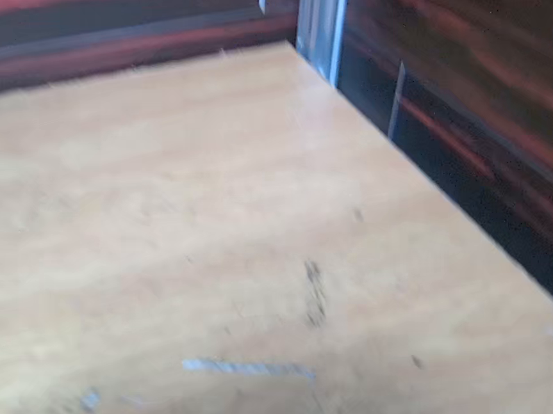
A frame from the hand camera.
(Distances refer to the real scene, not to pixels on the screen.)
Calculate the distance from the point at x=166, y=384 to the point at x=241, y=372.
The 3D distance between the point at x=166, y=384 and the point at x=241, y=372 comes to 3.6cm.
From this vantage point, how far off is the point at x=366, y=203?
From the lens, the point at x=366, y=203 is about 30.6cm away.
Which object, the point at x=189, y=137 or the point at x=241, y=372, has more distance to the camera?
Between the point at x=189, y=137 and the point at x=241, y=372, the one lying at greater depth is the point at x=189, y=137.
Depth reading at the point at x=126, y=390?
In this image, the depth of the point at x=126, y=390 is roughly 19.7cm.
